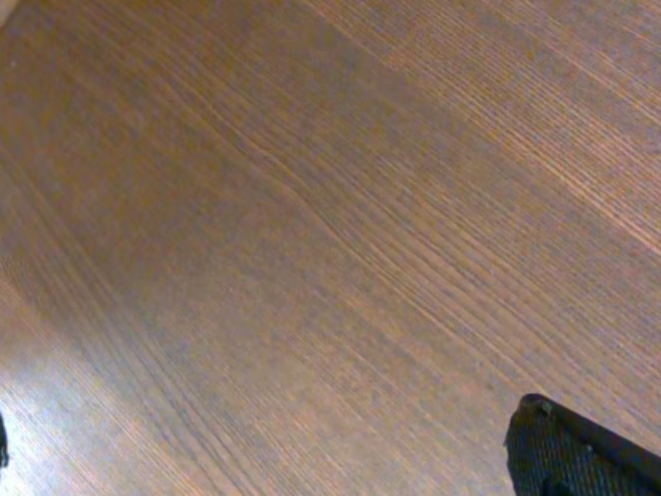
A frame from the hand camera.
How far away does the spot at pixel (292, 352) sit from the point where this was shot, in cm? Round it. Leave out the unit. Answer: 33
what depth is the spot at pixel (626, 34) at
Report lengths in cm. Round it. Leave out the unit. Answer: 32
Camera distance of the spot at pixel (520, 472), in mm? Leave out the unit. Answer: 98
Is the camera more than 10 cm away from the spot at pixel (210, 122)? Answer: Yes
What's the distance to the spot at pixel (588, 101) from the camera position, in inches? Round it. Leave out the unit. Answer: 13
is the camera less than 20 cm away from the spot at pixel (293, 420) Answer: No
